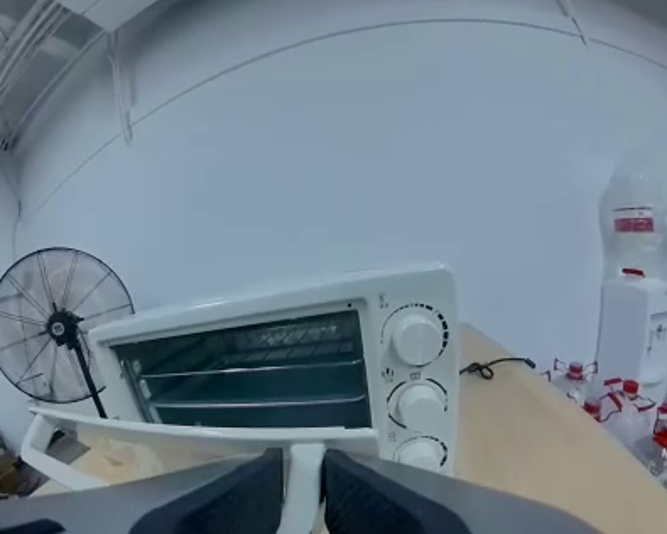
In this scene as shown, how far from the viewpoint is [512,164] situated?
3.245 ft

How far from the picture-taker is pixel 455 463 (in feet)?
0.890

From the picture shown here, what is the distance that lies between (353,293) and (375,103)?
1.137m

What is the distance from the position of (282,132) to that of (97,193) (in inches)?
50.73

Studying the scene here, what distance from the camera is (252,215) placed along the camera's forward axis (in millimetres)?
1130

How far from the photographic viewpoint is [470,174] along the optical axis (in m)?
1.014

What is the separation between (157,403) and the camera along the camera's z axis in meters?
0.270

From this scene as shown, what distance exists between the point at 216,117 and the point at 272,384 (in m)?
1.360

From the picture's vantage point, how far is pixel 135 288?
1236 millimetres

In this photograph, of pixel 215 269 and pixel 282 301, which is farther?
pixel 215 269

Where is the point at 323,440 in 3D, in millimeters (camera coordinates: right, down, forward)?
(-3, 71, 90)

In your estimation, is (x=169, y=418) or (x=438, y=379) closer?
(x=438, y=379)

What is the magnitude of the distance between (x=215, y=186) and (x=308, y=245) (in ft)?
1.791

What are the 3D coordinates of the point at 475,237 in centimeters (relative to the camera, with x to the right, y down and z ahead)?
(58.1, -13.8, 101.6)

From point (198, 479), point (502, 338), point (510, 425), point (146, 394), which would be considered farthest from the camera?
point (502, 338)

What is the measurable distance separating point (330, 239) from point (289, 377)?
0.869m

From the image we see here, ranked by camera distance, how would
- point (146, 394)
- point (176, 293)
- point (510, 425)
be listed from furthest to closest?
point (176, 293)
point (510, 425)
point (146, 394)

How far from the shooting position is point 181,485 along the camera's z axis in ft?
0.167

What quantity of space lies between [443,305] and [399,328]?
0.040m

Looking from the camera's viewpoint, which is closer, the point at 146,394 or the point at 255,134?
the point at 146,394

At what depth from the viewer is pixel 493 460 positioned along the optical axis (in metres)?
0.261

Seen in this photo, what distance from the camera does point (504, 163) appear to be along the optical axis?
0.995 meters

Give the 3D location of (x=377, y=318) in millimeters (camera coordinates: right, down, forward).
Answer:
(35, 40, 199)
